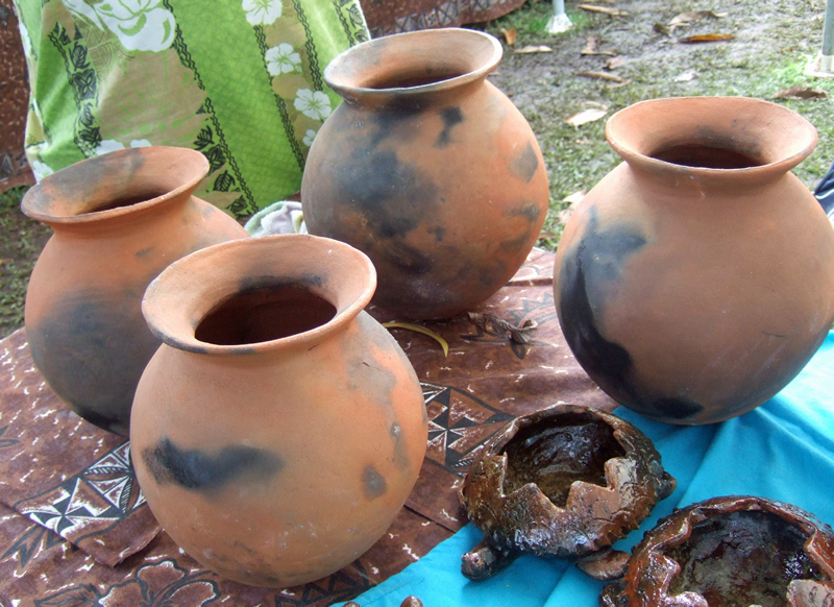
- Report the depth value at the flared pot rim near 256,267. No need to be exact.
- Somewhere near 83 cm.
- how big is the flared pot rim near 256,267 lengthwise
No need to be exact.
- Roughly 19 cm at its longest.
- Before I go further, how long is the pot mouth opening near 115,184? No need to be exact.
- I'd put the pot mouth opening near 115,184 at 18 cm.
